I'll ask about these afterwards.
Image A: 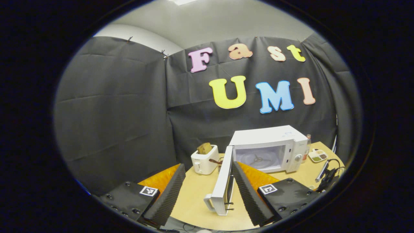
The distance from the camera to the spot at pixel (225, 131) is 0.973 meters.
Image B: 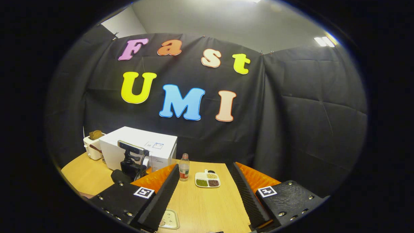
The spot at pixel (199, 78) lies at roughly 0.880 meters from the camera.
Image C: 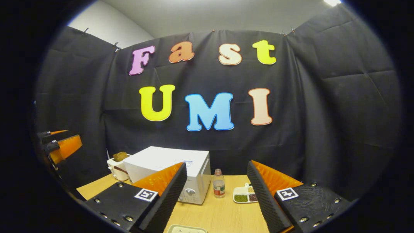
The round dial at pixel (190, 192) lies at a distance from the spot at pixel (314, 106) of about 0.934 meters.
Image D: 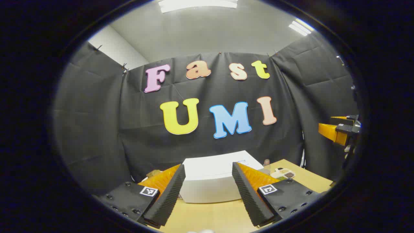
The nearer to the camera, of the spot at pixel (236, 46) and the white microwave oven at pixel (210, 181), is the white microwave oven at pixel (210, 181).
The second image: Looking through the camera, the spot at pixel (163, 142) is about 0.571 meters away.
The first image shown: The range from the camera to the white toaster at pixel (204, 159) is 0.619 meters.
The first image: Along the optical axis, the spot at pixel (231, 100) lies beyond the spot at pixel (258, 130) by 0.264 meters.
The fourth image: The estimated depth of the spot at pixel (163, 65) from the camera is 1.004 meters.
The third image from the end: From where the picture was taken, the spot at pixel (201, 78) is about 0.884 meters away.
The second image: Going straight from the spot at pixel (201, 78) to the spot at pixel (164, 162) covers 0.771 meters.
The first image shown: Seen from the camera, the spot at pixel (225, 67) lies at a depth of 0.958 meters.
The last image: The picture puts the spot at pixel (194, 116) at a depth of 0.922 meters.
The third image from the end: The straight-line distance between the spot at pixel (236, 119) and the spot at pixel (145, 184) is 0.946 meters.
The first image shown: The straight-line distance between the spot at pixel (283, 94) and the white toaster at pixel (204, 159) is 0.967 meters.
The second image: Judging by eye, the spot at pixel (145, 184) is 0.075 meters from the camera.
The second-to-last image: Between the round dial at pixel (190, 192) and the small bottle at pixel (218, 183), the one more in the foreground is the round dial.
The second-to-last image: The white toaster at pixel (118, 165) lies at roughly 0.585 meters from the camera.
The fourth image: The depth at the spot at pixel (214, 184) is 0.402 meters.
